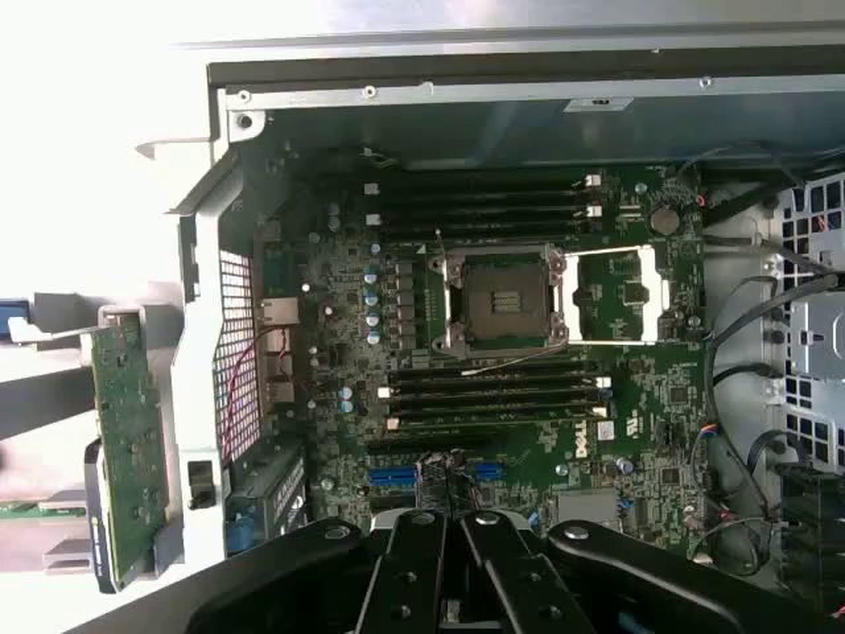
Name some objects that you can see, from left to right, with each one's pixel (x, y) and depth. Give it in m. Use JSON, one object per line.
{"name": "green motherboard", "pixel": [126, 476], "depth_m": 0.310}
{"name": "green motherboard", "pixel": [543, 326], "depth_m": 0.359}
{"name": "black cable", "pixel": [759, 369], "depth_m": 0.376}
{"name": "black cable", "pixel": [759, 554], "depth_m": 0.357}
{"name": "black cable", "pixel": [765, 439], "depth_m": 0.353}
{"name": "black cable", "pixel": [799, 260], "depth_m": 0.353}

